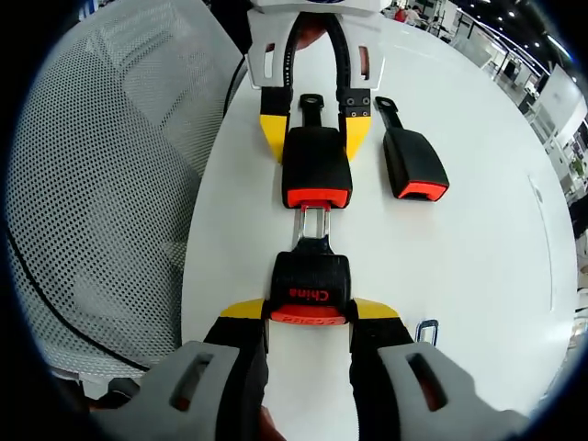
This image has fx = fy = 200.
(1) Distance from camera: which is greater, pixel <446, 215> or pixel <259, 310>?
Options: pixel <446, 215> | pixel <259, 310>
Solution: pixel <446, 215>
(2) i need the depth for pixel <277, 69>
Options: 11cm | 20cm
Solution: 11cm
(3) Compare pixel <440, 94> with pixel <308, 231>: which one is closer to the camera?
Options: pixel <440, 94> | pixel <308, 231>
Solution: pixel <308, 231>
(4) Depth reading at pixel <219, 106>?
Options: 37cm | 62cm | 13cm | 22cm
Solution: 22cm
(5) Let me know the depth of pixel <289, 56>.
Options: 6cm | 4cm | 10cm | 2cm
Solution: 10cm
